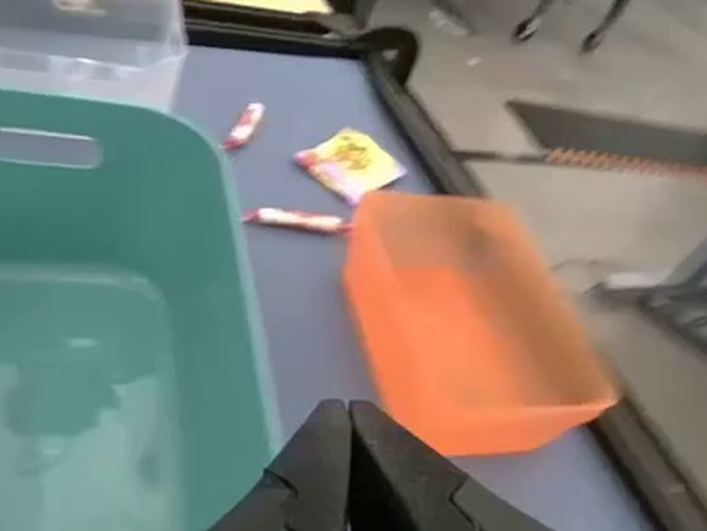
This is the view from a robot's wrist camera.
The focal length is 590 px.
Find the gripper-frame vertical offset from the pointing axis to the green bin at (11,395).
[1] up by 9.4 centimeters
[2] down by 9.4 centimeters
2
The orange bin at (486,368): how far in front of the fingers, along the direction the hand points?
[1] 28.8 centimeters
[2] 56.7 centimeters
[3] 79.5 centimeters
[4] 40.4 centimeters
1
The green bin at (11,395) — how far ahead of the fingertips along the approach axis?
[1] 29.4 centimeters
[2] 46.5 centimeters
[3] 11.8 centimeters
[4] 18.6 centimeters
4
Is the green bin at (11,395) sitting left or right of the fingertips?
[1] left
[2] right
1
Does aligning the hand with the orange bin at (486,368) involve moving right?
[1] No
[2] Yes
2
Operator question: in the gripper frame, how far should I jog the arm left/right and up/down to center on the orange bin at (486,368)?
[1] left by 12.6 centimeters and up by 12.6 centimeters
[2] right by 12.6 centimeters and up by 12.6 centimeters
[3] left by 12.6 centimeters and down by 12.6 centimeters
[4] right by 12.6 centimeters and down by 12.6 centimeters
4
